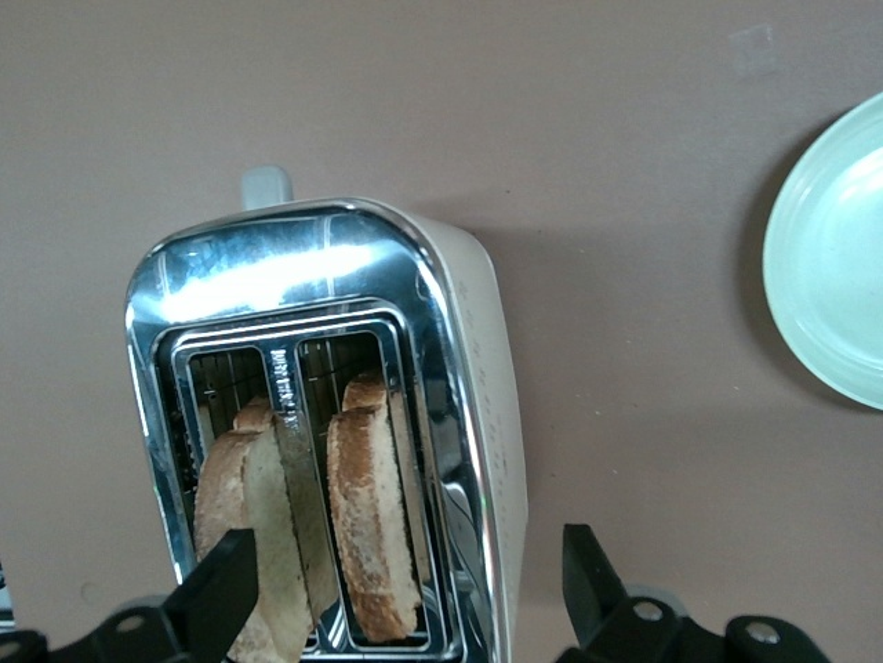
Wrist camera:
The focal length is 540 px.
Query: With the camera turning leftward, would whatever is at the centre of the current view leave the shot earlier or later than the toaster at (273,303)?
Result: earlier
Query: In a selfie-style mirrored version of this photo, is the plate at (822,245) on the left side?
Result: yes
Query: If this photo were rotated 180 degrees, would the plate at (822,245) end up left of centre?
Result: yes
